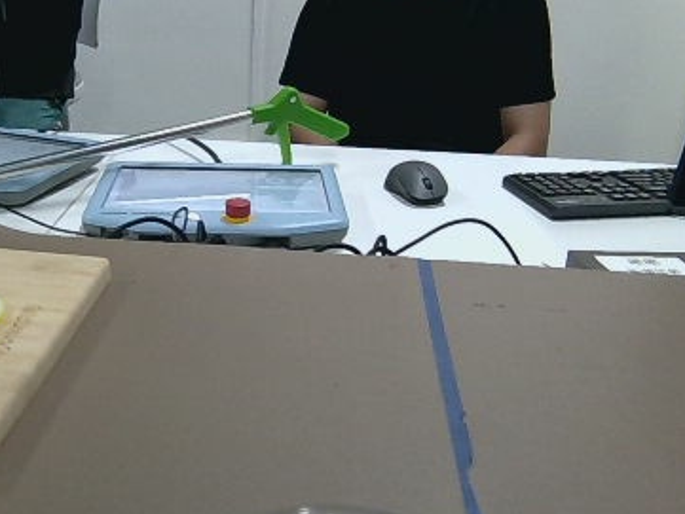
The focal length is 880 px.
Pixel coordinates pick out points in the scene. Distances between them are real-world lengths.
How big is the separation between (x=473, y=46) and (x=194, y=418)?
125.5 centimetres

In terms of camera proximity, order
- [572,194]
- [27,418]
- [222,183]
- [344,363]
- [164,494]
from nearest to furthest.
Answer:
1. [164,494]
2. [27,418]
3. [344,363]
4. [222,183]
5. [572,194]

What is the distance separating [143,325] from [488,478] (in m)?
0.241

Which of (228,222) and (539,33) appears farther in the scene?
(539,33)

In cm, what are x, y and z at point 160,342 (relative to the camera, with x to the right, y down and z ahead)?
(-11.5, 5.4, 54.9)

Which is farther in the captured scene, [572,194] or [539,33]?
[539,33]

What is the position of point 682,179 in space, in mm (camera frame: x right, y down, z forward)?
(278, -65, 754)

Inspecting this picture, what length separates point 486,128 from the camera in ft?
5.403

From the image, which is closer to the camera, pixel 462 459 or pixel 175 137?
pixel 462 459

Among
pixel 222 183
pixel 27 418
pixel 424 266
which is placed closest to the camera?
pixel 27 418

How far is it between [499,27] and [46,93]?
0.871m

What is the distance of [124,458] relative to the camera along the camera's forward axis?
0.436 m

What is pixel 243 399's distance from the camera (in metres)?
0.496

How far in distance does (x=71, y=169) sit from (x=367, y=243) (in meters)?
0.405

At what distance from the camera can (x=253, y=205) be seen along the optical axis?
1007 millimetres

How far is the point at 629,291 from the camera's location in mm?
679

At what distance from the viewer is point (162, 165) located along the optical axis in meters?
1.122

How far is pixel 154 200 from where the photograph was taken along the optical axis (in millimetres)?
1012

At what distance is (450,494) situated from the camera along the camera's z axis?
437mm

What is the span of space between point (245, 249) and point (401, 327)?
0.161 meters

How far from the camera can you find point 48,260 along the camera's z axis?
0.607 m

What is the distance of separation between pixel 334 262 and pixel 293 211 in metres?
0.331

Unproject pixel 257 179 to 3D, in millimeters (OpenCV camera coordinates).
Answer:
(-108, -98, 1101)
